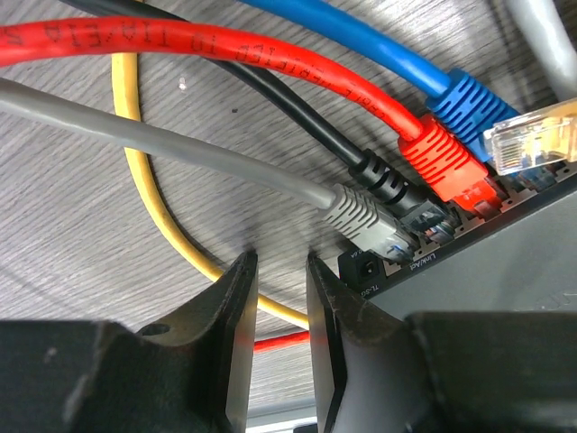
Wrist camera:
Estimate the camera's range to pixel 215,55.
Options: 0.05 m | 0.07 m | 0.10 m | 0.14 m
0.07 m
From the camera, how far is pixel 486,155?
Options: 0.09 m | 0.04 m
0.09 m
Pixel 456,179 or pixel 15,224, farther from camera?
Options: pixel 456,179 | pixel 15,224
pixel 15,224
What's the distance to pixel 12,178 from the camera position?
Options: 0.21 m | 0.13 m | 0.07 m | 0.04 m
0.13 m
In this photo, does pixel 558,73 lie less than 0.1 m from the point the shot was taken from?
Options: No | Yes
Yes
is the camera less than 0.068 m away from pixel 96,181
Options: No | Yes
No
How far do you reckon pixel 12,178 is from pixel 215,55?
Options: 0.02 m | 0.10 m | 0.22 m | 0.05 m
0.10 m
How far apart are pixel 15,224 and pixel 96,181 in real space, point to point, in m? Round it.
0.05 m.
